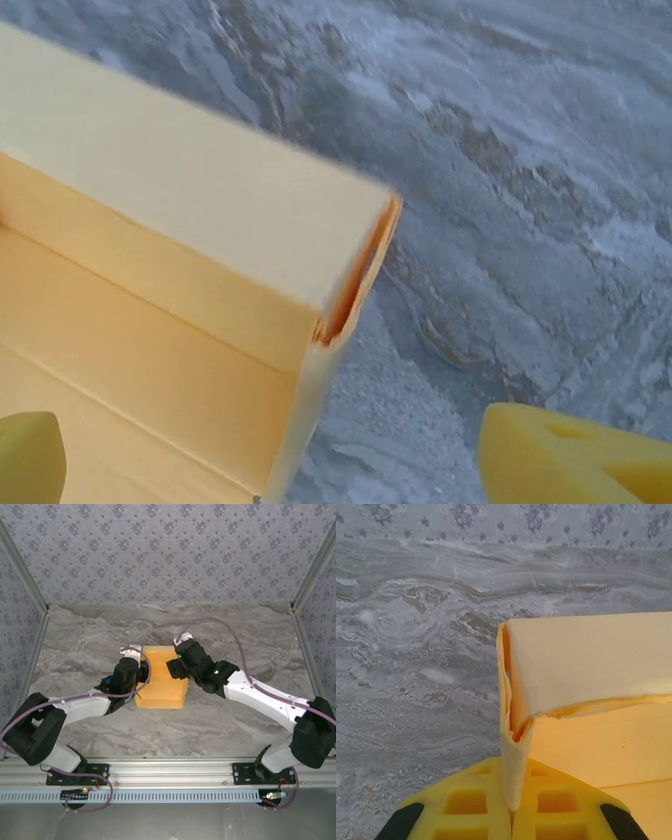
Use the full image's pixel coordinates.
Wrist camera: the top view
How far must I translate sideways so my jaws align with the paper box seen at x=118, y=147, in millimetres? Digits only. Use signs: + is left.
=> +32
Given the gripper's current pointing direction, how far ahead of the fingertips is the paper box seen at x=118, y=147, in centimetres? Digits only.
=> 4.7
